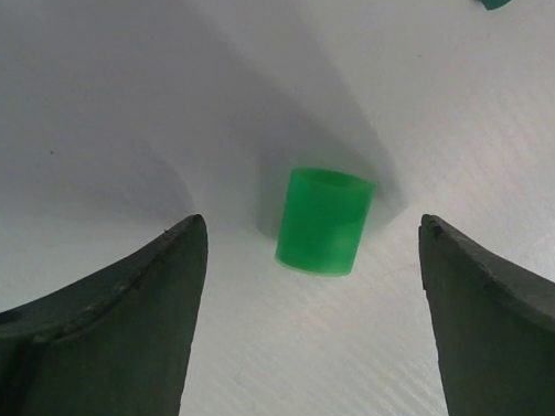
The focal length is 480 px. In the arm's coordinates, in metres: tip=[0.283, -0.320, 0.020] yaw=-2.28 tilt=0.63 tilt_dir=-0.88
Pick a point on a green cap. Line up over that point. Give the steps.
Green cap: pixel (330, 195)
Spot straight below the gripper: (313, 223)
Error right in the image ≈ 0.005 m
Error up in the image ≈ 0.011 m
Image right, in the arm's axes = (cos(yaw), sin(yaw)) = (cos(-2.28), sin(-2.28)) = (-0.651, -0.759)
Image up, in the arm's axes = (-sin(yaw), cos(yaw)) = (0.759, -0.651)
Move = error right × image right + error up × image up = 0.005 × (-0.651, -0.759) + 0.011 × (0.759, -0.651) = (0.005, -0.011) m
Target = tip + move = (0.283, -0.320) + (0.005, -0.011) = (0.288, -0.331) m
Distance to move = √(0.005² + (-0.011)²) = 0.012 m
Lined up already (within 0.02 m)? 0.012 < 0.02, so yes
